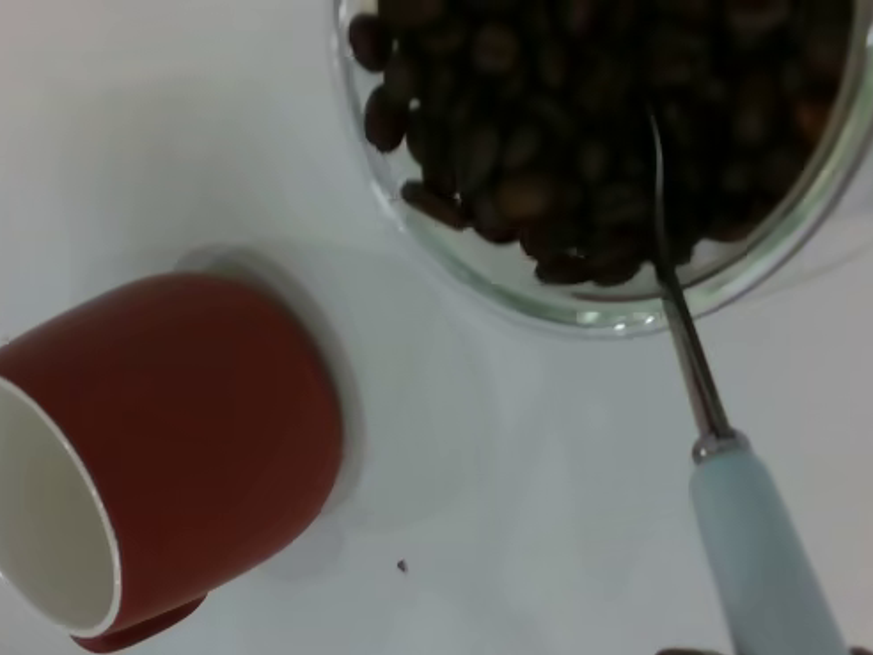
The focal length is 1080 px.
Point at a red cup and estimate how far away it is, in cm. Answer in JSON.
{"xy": [142, 448], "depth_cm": 27.4}
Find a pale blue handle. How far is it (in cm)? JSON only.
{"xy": [788, 643], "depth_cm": 11.6}
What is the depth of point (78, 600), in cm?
31.0
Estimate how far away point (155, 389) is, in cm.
28.3
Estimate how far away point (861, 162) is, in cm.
20.4
